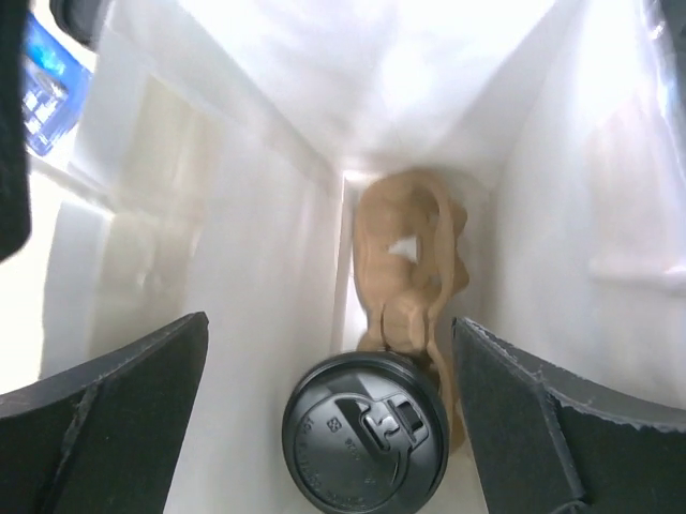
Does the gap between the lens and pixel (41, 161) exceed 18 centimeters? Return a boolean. True
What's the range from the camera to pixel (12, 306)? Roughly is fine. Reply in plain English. Somewhere near 43 centimeters.
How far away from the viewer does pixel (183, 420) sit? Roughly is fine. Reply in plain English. Approximately 13 centimeters.
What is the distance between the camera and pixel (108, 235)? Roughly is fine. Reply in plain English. That's 12 centimeters.
